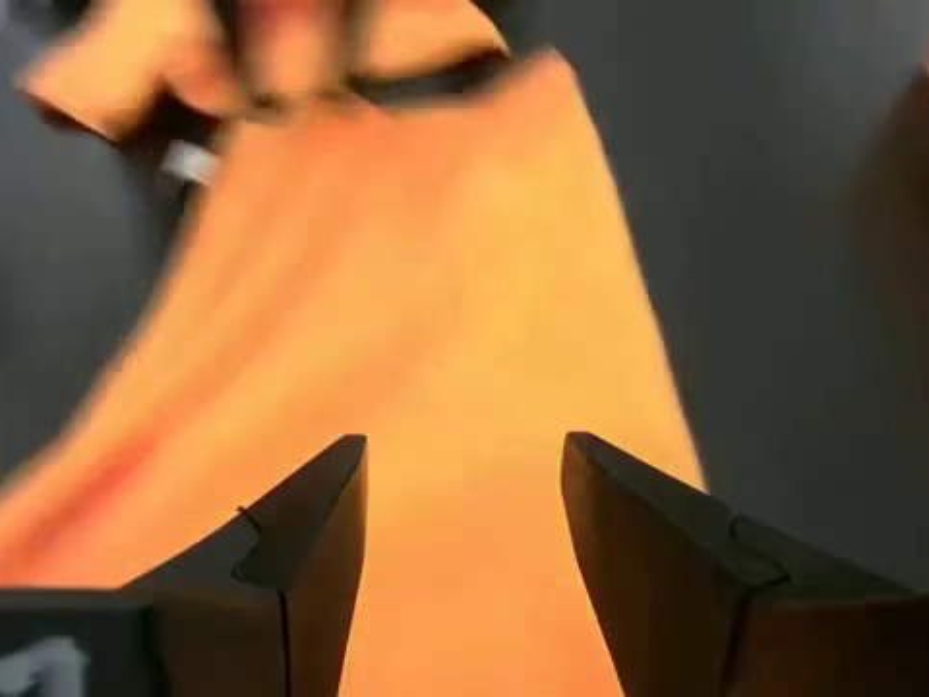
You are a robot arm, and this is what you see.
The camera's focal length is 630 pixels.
**Question:** Does the orange cloth @ (403, 303) lie on the left-hand or right-hand side of the gripper?
**Answer:** left

**Question:** how far in front of the tool tip is the orange cloth @ (403, 303), along the approach
(in cm) No need to be exact. Number only.
**Answer:** 11

